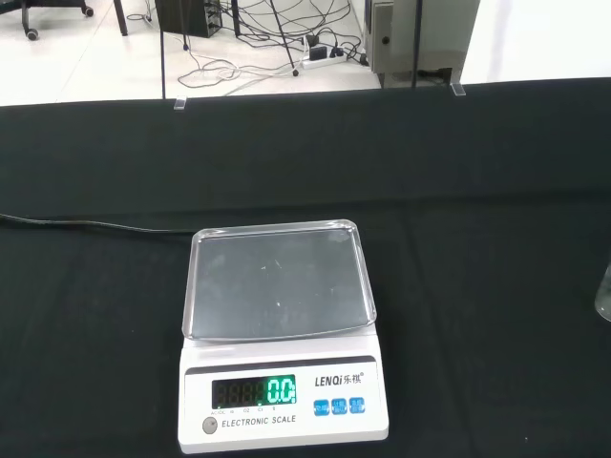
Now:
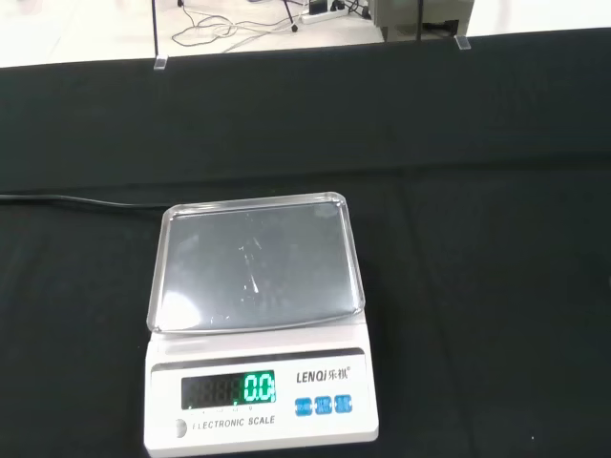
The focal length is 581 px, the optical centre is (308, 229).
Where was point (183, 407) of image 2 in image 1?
[213, 407]
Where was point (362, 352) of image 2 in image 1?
[373, 360]
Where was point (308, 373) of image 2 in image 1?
[326, 378]
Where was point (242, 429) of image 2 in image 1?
[267, 427]
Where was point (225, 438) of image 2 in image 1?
[251, 435]
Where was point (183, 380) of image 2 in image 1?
[214, 382]
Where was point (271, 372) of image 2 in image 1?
[292, 377]
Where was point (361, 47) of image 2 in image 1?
[365, 92]
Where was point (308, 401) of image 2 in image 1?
[326, 402]
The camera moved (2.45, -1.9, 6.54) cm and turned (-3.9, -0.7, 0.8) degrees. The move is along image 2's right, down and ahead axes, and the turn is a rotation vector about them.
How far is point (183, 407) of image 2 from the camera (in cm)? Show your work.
Same point in image 1: (213, 407)
Lens distortion: small
Corrected for the turn = (213, 407) rotated by (3.9, 0.7, -0.8) degrees = (224, 365)
Shift in y = 365 − 407 = -42 px
Pixels from centre = 365 − 229 = 136 px
Depth = (focal length × move down − pixels from centre × move ahead) ÷ shift = (581 × (-1.9) − 136 × 6.54) ÷ (-42) = (-1103.9 − 889.44) ÷ (-42) = -1993.34 ÷ (-42) = 47.5 cm
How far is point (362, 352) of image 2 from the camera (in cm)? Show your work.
Same point in image 1: (373, 360)
Lens distortion: small
Corrected for the turn = (373, 360) rotated by (3.9, 0.7, -0.8) degrees = (381, 318)
Shift in y = 318 − 352 = -34 px
Pixels from centre = 318 − 229 = 89 px
Depth = (focal length × move down − pixels from centre × move ahead) ÷ shift = (581 × (-1.9) − 89 × 6.54) ÷ (-34) = (-1103.9 − 582.06) ÷ (-34) = -1685.96 ÷ (-34) = 49.6 cm
